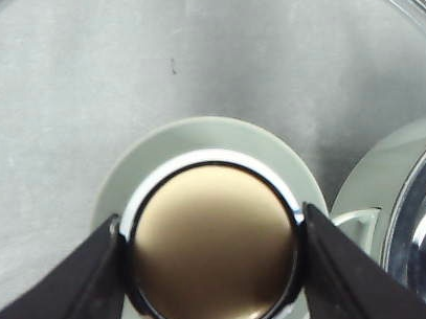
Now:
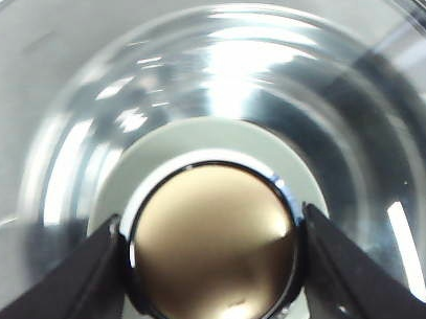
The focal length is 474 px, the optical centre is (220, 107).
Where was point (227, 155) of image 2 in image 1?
moved
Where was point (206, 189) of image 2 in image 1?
moved
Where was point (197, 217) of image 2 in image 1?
moved
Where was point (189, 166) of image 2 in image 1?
moved
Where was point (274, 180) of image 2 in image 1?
moved
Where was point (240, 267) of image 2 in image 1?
moved
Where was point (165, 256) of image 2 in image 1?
moved
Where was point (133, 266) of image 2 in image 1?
moved
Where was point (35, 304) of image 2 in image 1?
on the gripper
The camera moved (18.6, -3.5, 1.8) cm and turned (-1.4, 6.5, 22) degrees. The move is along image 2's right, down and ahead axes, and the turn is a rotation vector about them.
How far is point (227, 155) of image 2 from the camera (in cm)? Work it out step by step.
Same point in image 1: it moved, so can't triangulate
Depth by eye ≈ 11.8 cm
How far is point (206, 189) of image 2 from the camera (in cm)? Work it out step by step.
Same point in image 1: it moved, so can't triangulate
Depth by eye ≈ 11.4 cm
